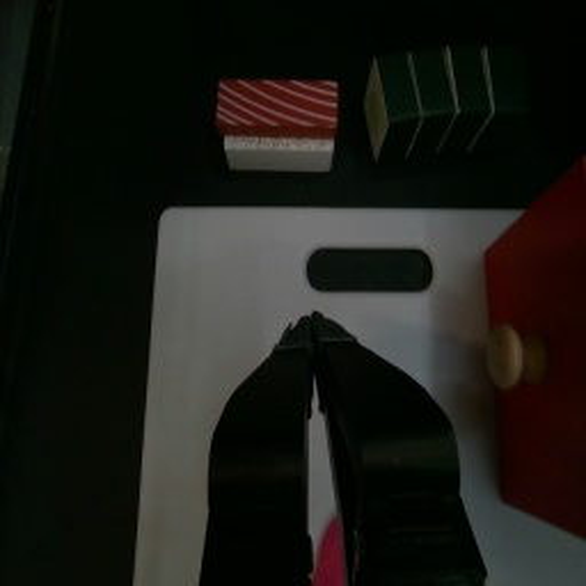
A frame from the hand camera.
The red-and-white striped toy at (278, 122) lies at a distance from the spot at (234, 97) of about 32 millimeters.
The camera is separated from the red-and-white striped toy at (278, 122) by 226 millimeters.
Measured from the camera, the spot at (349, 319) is 234 millimeters away.
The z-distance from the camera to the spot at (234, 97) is 231 millimeters.
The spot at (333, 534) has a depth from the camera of 211 millimeters.
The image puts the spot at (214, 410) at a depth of 228 millimeters.
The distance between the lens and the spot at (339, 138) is 260 millimeters.
